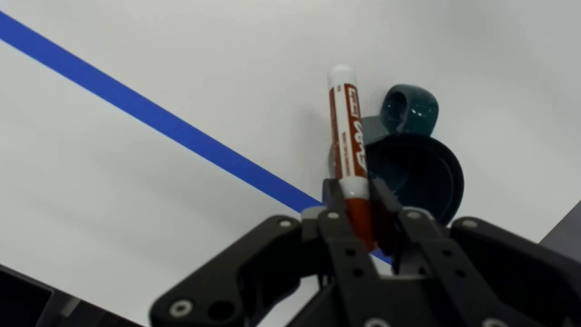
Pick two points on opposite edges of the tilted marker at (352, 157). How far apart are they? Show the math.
True span ≈ 1.6 cm
Opposite edges: (334, 160), (365, 156)
Span in pixels = √((365 - 334)² + (160 - 156)²) = 31 px
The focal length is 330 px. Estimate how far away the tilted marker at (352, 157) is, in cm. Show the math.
Distance = focal length × true span / span in pixels = 330 × 1.6 / 31 = 17.0 cm
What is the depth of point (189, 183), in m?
0.354
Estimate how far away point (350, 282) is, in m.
0.084
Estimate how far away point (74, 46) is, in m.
0.305
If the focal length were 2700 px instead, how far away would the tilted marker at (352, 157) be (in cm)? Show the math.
Distance = focal length × true span / span in pixels = 2700 × 1.6 / 31 = 139.4 cm
